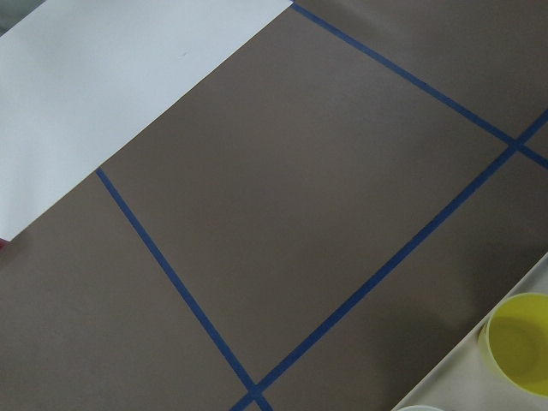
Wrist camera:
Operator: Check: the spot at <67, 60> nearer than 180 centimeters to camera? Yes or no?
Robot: Yes
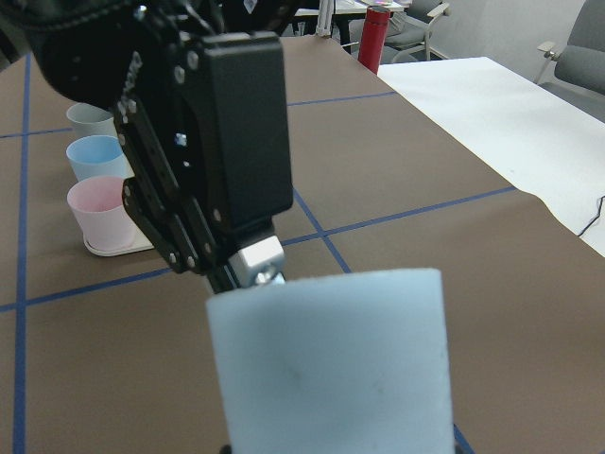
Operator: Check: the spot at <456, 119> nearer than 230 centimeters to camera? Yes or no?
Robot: Yes
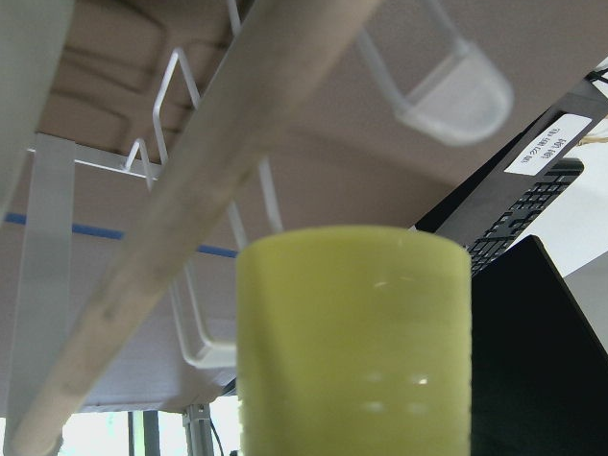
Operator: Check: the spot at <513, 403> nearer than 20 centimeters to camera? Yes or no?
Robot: No
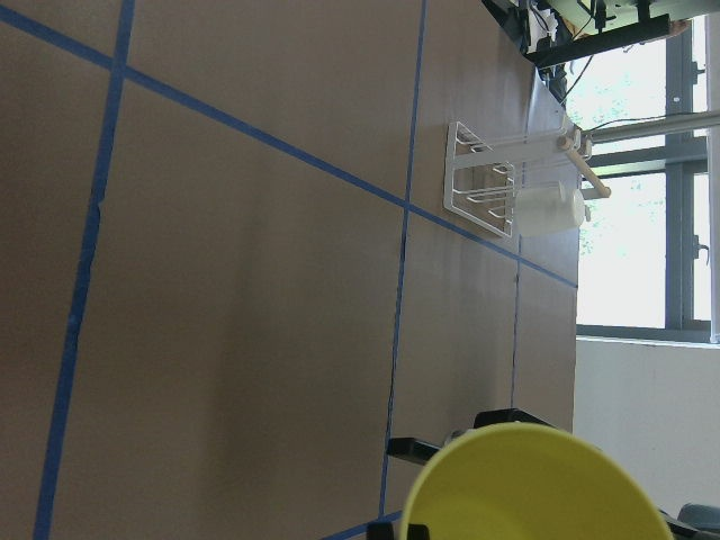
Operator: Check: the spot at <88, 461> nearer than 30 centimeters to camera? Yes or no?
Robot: No
